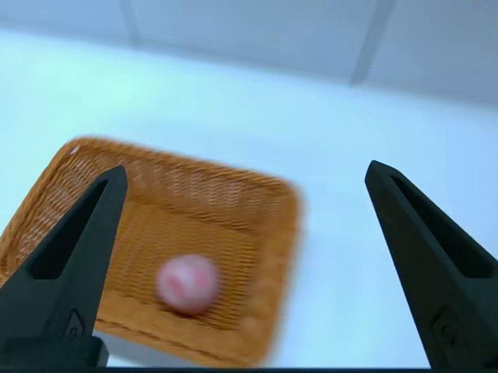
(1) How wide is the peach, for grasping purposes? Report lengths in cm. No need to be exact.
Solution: 6 cm
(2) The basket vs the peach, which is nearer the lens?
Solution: The peach
